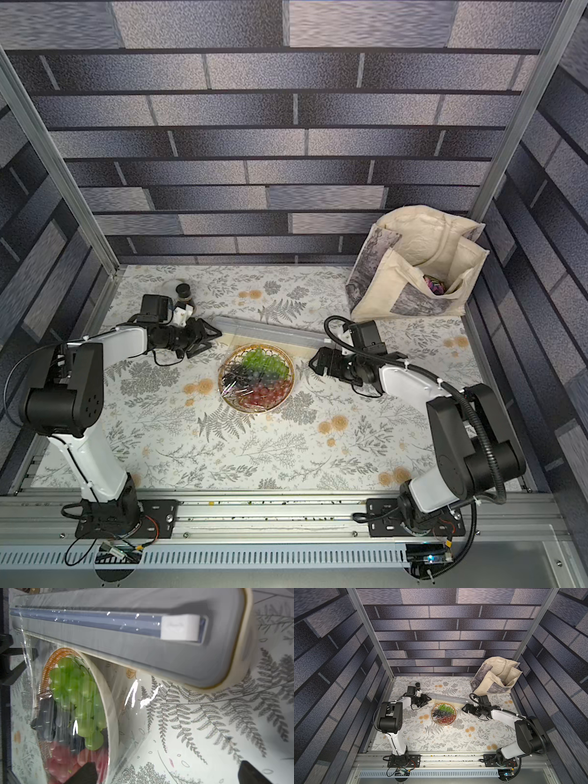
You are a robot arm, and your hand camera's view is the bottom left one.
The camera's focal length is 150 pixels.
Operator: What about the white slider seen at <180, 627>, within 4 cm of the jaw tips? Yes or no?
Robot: No
